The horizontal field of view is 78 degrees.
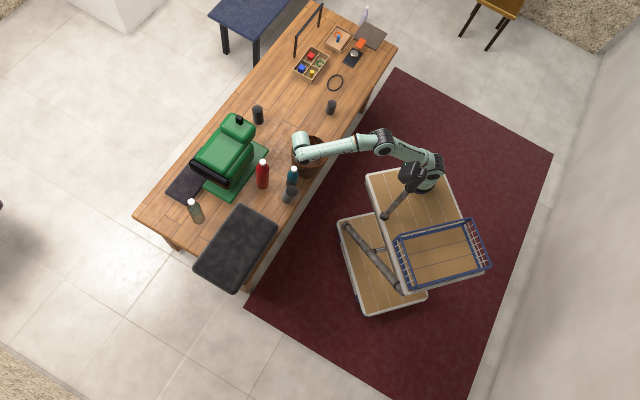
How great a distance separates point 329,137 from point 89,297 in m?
1.96

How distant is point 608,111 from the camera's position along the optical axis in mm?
3505

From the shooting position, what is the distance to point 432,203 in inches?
87.75

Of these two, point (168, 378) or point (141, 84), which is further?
point (141, 84)

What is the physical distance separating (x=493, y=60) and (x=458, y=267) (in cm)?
280.7

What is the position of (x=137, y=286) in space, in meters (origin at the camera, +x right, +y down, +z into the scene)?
(-1.279, 0.606, 2.778)

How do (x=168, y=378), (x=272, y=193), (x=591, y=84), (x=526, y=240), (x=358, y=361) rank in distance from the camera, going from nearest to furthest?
1. (x=272, y=193)
2. (x=168, y=378)
3. (x=358, y=361)
4. (x=526, y=240)
5. (x=591, y=84)

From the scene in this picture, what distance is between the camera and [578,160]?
3528mm

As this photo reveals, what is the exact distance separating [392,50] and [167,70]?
6.351 ft

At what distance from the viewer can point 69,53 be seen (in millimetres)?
3364

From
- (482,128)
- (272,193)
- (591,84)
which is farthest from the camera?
(591,84)

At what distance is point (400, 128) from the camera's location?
11.644ft

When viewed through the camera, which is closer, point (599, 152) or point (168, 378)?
point (168, 378)

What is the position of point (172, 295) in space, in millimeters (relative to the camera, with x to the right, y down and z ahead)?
(-1038, 672, 2789)

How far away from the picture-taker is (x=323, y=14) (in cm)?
288.8

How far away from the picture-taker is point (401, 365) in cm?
282.5

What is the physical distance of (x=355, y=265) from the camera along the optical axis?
113.94 inches

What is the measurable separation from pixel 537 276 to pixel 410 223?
1.62 m

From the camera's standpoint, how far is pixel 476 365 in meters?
2.90

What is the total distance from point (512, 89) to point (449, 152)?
1.07 m

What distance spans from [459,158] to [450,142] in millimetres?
169

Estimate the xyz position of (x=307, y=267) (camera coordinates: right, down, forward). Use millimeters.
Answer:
(-94, 508, 2982)
